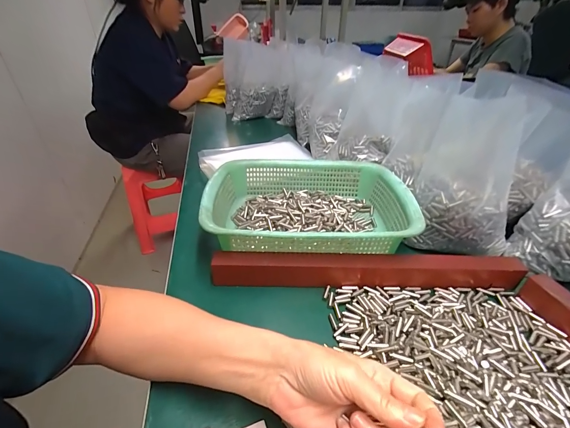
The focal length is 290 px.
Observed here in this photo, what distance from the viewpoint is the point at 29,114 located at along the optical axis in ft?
3.472

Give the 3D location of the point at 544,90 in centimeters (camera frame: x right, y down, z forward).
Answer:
(38.8, -18.4, 42.9)

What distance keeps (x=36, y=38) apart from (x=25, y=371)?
1.148m

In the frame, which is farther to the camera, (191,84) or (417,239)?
(191,84)

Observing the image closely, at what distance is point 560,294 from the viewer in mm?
334

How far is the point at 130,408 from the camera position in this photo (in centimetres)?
56.4

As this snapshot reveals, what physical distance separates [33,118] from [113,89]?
0.349 metres

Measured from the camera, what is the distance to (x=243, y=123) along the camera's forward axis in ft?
3.085

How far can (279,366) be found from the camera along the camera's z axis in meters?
0.218

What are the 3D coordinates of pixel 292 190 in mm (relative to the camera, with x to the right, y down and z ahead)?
(14, -44, 539)

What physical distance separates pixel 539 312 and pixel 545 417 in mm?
148

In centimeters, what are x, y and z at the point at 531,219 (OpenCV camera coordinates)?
(35.1, 0.8, 41.0)

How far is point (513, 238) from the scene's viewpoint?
1.426 feet

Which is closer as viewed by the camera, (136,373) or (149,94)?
(136,373)

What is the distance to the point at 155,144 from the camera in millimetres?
1154

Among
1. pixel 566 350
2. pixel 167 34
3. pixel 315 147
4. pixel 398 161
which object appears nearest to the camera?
pixel 566 350

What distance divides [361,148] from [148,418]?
51.2cm

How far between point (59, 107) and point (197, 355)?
1.217m

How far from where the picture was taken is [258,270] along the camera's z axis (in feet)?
1.180

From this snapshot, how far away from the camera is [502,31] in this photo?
1178mm

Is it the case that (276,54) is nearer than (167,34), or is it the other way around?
(276,54)

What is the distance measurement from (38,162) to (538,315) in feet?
5.264

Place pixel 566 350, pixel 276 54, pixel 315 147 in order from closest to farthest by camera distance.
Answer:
pixel 566 350 → pixel 315 147 → pixel 276 54
